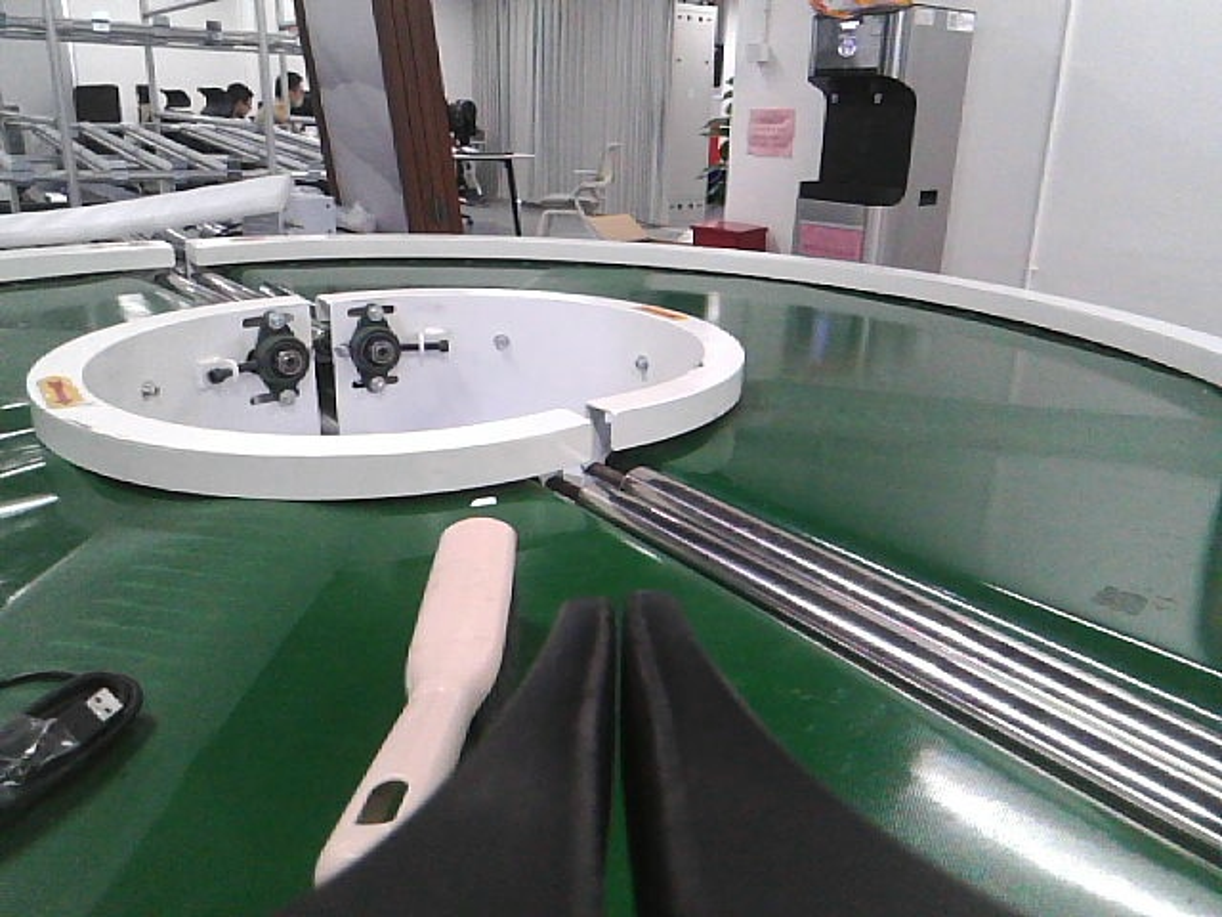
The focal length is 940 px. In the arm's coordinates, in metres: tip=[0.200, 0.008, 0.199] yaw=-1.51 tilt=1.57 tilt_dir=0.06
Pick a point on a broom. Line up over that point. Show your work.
Broom: pixel (449, 661)
Where the gripper would land: below the image
Offset right in the image ≈ -0.053 m
Offset up in the image ≈ 0.196 m
Image right, in the arm's axes = (cos(yaw), sin(yaw)) = (cos(-1.51), sin(-1.51)) = (0.061, -0.998)
Image up, in the arm's axes = (-sin(yaw), cos(yaw)) = (0.998, 0.061)
Move = offset right * image right + offset up * image up = -0.053 * (0.061, -0.998) + 0.196 * (0.998, 0.061) = (0.192, 0.065) m
Goal = tip + move = (0.200, 0.008) + (0.192, 0.065) = (0.392, 0.073) m
Length of the move = sqrt(0.192^2 + 0.065^2) = 0.203 m
Lined up to begin with (within 0.02 m)? 0.203 >= 0.02, so no
